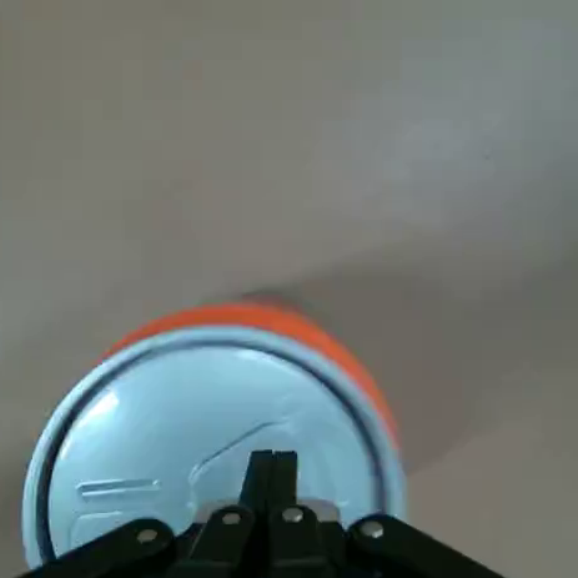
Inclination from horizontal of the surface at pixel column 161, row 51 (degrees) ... 0
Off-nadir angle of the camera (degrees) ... 1
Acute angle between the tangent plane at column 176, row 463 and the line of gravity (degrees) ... 85
